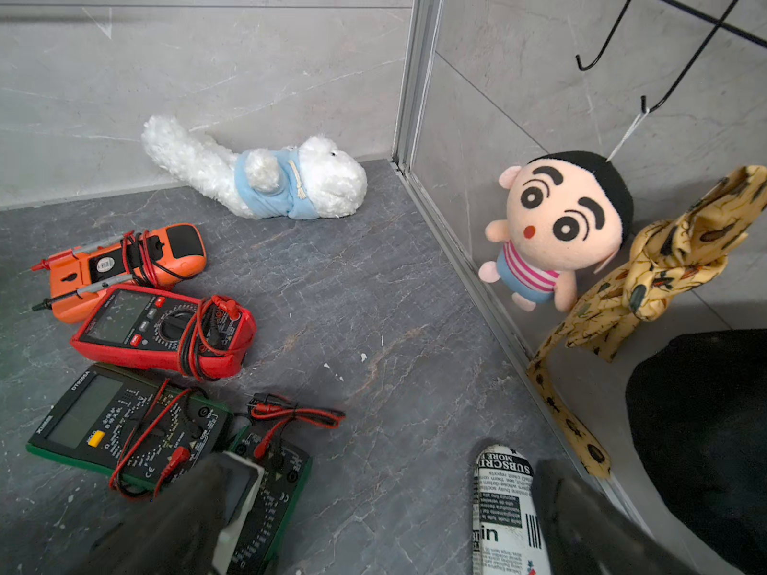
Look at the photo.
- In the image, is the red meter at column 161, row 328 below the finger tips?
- No.
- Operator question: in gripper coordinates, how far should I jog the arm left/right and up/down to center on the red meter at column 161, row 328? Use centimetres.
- 24 cm to the left; 10 cm down.
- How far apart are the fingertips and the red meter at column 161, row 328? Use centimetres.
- ~35 cm.
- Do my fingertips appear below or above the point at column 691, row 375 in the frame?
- Below.
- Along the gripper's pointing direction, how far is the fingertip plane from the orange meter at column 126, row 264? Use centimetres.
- ~30 cm.
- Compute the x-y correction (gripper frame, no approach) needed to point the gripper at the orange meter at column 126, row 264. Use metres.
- 0.32 m to the left; 0.06 m down.
